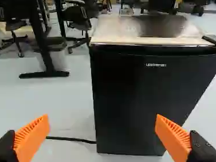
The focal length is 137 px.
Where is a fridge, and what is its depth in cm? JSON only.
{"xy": [144, 98], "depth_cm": 58.6}
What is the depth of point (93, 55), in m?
0.475
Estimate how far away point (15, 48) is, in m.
2.103
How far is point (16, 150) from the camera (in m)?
0.115
